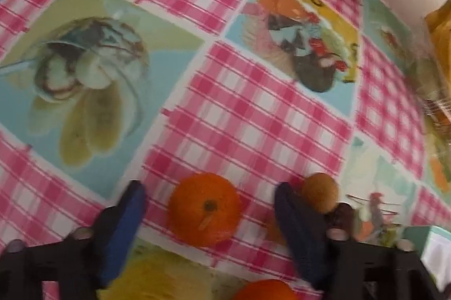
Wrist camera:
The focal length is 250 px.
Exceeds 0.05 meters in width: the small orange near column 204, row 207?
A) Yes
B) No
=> B
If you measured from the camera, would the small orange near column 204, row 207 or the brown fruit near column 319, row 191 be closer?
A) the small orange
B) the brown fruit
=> A
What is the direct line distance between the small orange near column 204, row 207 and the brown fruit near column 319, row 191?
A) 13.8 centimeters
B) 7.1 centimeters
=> B
